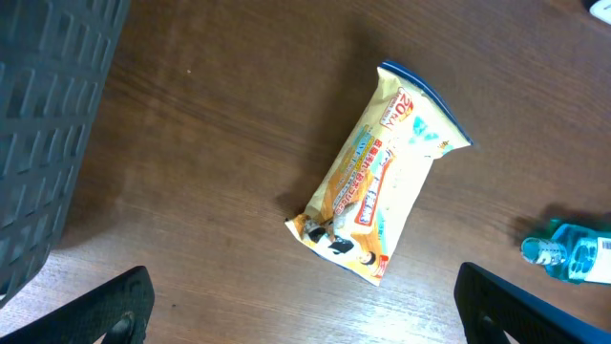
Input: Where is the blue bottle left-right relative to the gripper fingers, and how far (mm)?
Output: About 320 mm to the right, I think.
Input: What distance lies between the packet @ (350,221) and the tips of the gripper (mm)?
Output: Approximately 205 mm.
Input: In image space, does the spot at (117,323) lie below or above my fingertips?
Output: In the picture, the spot at (117,323) is below the fingertips.
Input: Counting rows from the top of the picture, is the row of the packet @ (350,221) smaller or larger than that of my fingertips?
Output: The row number is smaller for the packet @ (350,221).
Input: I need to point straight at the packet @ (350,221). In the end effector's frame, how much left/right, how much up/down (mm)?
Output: Move the gripper 42 mm to the right and 99 mm down.
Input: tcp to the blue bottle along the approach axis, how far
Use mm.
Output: 217 mm or so.
